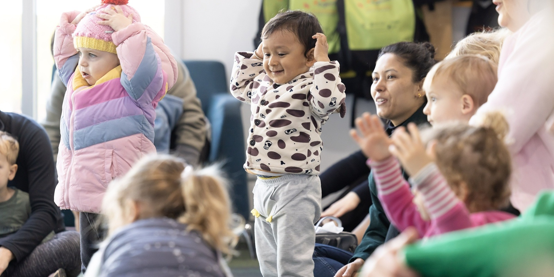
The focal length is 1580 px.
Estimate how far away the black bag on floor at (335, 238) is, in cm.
463.3
